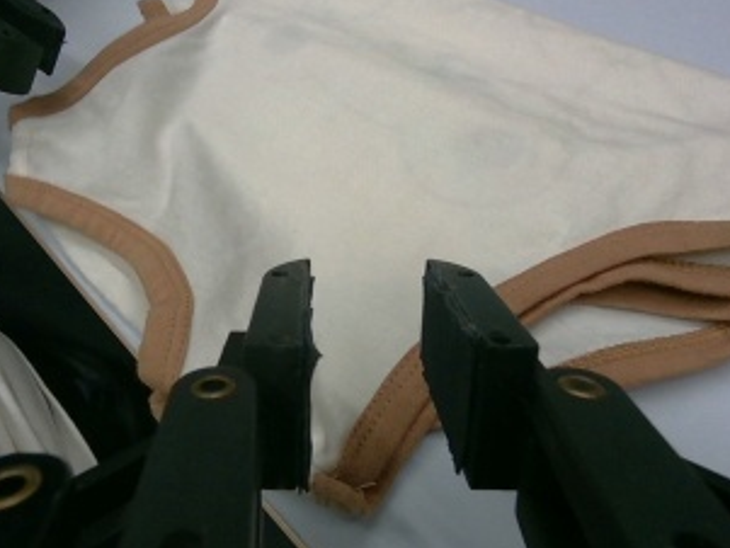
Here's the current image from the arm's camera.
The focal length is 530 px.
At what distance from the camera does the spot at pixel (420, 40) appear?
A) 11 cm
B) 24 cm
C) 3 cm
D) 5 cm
B)
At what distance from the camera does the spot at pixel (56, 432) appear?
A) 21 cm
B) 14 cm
A)
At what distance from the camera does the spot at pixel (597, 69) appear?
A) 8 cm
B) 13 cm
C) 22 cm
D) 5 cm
C)
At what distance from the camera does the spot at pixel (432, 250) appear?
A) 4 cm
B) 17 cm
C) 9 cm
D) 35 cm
B)
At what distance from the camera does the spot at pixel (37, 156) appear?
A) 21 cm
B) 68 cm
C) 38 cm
A)
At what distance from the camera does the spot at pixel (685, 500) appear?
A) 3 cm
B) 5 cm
B)
